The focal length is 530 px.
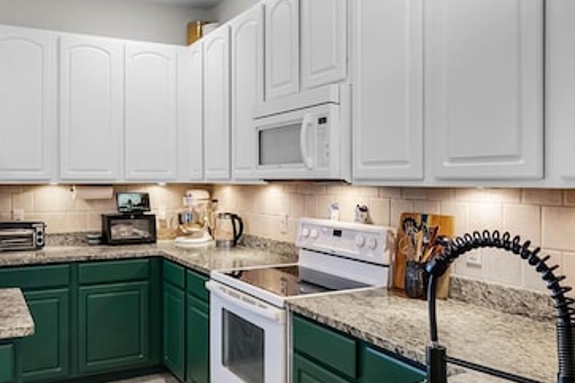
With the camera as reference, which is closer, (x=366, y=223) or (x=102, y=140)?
(x=366, y=223)

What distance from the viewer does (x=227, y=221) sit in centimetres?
389

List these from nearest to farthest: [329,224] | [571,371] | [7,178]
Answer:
[571,371] < [329,224] < [7,178]

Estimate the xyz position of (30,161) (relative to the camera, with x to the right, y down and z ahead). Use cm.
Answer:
(-170, -20, 333)

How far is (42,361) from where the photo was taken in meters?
3.15

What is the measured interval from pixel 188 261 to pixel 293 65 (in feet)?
4.32

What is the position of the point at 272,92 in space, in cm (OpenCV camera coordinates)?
(-9, -53, 283)

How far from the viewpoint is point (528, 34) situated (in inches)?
62.2

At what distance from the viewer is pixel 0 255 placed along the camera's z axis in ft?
10.5

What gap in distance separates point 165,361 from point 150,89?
1.91 meters

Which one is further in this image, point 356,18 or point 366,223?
point 366,223

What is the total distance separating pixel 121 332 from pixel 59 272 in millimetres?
580

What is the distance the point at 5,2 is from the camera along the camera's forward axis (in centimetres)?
355

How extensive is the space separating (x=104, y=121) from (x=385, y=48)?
88.6 inches

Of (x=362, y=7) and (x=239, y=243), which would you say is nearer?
(x=362, y=7)

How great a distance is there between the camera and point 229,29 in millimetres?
3280

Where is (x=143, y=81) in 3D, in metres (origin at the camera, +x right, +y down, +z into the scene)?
(-1.05, -0.80, 3.72)

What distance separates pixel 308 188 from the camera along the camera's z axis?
320 centimetres

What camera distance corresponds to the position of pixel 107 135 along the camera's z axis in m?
3.61

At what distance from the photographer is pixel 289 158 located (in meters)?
2.65

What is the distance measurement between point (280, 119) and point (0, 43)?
1.98 meters

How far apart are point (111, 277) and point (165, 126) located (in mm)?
1163

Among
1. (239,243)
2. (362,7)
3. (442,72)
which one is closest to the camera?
(442,72)
